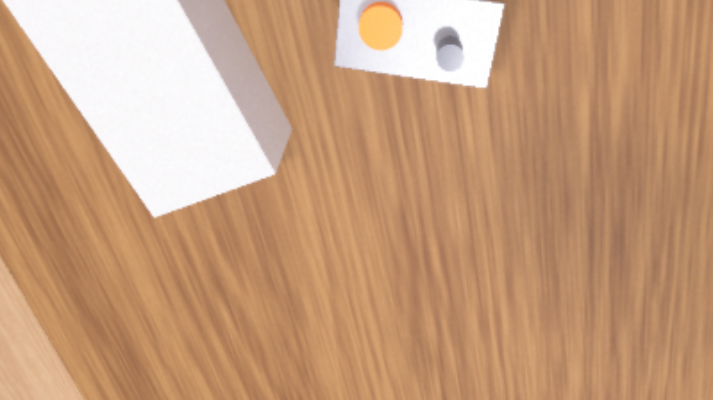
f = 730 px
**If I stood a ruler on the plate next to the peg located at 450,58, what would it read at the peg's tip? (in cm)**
roughly 1.2 centimetres

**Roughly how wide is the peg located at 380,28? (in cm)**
roughly 2.1 centimetres

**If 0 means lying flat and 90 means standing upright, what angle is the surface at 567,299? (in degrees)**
roughly 0 deg

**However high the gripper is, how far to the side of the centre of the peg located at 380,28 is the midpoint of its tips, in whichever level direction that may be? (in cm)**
roughly 3.4 centimetres

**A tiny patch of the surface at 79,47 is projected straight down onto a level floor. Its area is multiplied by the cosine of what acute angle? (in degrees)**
roughly 0 deg

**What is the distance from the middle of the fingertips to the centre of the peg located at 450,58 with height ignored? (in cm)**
roughly 2.6 centimetres

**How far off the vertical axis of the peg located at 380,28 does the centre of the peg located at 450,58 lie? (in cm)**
roughly 3.5 centimetres

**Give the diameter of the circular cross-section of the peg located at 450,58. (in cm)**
roughly 1.3 centimetres

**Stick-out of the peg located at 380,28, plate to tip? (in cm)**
roughly 0.7 centimetres

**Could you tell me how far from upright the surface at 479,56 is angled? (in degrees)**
roughly 90 deg

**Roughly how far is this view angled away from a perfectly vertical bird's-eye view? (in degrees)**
roughly 31 deg

